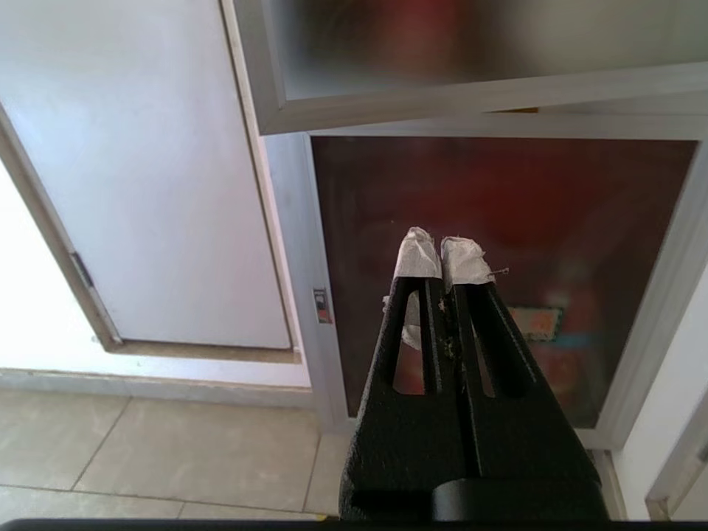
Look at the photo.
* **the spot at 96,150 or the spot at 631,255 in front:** spot at 631,255
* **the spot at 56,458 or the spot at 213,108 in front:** spot at 213,108
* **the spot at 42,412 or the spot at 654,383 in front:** spot at 654,383
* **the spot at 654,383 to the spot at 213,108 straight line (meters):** 1.032
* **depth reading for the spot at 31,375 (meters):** 1.540
